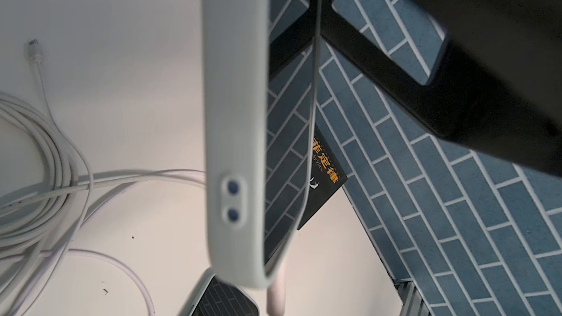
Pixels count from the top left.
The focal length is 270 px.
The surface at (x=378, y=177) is 4.7 cm above the table.
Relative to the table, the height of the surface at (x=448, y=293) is 6.3 cm.
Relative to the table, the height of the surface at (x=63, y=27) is 0.0 cm.
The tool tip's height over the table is 19.3 cm.
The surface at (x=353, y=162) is 1.6 cm above the table.
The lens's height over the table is 27.3 cm.
